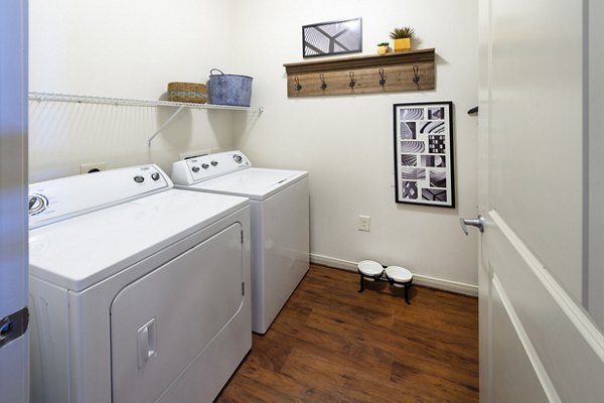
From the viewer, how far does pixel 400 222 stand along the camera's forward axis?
2227 millimetres

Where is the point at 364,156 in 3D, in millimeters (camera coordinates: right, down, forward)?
(470, -335, 2252)

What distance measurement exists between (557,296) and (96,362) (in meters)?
1.02

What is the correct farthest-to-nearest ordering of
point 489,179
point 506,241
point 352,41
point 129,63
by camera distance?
point 352,41
point 129,63
point 489,179
point 506,241

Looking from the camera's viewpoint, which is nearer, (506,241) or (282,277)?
(506,241)

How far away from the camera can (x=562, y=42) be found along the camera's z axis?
16.9 inches

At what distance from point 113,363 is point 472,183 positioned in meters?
2.07

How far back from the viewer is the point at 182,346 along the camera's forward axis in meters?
1.09

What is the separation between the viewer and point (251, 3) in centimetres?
245

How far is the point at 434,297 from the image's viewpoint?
6.86 feet

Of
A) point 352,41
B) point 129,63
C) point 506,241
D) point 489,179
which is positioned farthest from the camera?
point 352,41

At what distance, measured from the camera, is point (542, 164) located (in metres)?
0.51

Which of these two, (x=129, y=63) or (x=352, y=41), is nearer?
(x=129, y=63)

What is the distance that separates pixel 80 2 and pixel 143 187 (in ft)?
3.00

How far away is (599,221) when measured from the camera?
0.36 m

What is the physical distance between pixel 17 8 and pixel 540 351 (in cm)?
101

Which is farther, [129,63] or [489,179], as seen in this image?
[129,63]

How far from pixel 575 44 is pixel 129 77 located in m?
1.93

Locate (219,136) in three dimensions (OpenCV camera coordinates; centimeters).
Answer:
(-69, -54, 252)

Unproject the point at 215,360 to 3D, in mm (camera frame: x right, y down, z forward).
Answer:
(-371, 684, 1300)

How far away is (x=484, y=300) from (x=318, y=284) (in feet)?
4.43

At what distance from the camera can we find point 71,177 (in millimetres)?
1303

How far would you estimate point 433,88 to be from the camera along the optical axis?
78.1 inches
